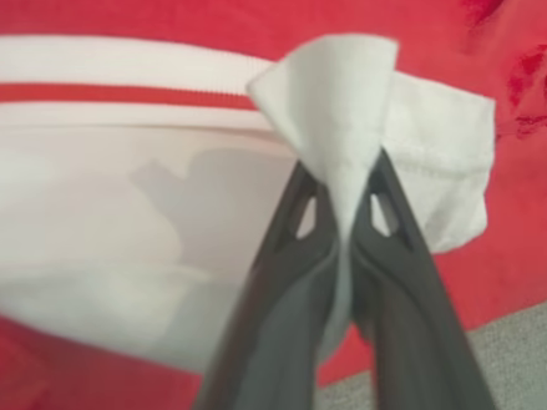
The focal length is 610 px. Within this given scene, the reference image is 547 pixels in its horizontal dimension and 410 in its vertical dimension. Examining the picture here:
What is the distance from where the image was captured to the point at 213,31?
13.7 centimetres

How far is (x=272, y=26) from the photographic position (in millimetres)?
146

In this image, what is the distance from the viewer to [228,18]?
0.454 ft

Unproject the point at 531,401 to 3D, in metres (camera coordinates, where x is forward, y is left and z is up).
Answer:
(0.233, -0.098, -0.075)

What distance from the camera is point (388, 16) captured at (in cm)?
17.8

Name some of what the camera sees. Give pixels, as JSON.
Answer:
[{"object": "white sleeve", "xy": [337, 84]}]

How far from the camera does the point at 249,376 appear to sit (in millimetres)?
67

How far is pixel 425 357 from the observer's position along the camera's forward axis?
0.224 feet

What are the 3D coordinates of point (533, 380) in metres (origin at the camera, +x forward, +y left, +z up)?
(0.234, -0.100, -0.067)

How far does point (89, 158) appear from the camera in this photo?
0.124 meters

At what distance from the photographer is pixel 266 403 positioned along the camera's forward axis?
0.066 metres
